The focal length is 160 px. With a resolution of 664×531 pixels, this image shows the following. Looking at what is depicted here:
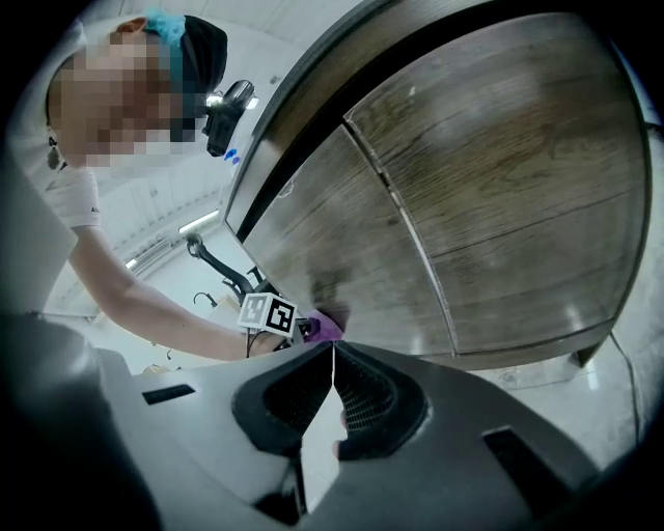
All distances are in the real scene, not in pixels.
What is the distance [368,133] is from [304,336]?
377 millimetres

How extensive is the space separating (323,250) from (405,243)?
0.426ft

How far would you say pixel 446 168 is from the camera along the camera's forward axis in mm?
119

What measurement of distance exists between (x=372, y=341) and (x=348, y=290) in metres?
0.168

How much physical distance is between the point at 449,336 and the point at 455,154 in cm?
28.5

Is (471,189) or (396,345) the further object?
(396,345)

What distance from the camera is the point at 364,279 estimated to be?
0.831 ft

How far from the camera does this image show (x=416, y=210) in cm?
15.8

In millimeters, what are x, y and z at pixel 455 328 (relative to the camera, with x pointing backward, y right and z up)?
(-217, 210, -110)

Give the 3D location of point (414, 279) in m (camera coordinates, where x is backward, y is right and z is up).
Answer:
(-0.208, 0.115, -0.022)

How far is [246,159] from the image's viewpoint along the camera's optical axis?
214mm

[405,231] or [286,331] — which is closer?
[405,231]

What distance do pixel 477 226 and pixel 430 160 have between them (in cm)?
8.7

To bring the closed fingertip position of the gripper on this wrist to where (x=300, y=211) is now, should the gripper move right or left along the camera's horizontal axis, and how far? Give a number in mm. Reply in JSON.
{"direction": "left", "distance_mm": 44}

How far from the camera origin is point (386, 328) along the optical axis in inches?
11.84

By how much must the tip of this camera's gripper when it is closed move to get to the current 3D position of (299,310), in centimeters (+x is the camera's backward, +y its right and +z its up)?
(-33.6, -9.2, -8.3)

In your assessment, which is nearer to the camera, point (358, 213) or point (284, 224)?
point (358, 213)

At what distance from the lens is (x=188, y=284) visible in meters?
3.306

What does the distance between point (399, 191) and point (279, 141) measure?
171 millimetres

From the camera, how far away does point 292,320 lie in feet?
0.887

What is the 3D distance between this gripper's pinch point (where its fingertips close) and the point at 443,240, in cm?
16.6

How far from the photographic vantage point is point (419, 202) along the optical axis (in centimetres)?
15.1

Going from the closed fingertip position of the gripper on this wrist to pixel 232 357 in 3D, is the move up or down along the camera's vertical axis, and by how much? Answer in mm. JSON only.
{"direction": "down", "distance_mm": 103}

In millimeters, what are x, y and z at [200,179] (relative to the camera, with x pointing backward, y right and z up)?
(-2431, -2727, 1738)

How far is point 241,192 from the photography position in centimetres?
27.0

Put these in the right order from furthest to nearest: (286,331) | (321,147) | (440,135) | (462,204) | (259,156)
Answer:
(286,331)
(259,156)
(321,147)
(462,204)
(440,135)

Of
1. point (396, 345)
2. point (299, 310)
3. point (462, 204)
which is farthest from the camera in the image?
point (299, 310)
